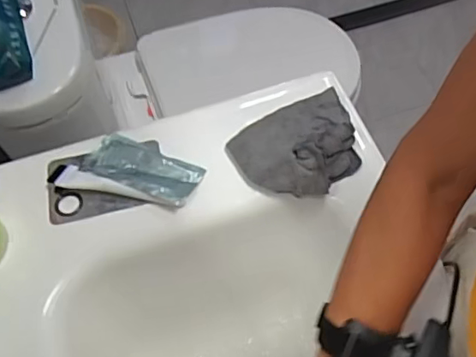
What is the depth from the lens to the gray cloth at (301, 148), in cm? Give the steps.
Edge pixels: (243, 179), (353, 124)
Actual size parallel to the image plane ≈ 12.7 cm
Size in pixels = √((353 - 243)² + (179 - 124)²) = 123 px
Focal length ≈ 530 px
Depth = focal length × actual size / size in pixels = 530 × 12.7 / 123 = 54.7 cm
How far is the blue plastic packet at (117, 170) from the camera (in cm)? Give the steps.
Edge pixels: (52, 173), (190, 197)
Actual size parallel to the image plane ≈ 14.4 cm
Size in pixels = √((190 - 52)² + (197 - 173)²) = 140 px
Depth = focal length × actual size / size in pixels = 530 × 14.4 / 140 = 54.5 cm
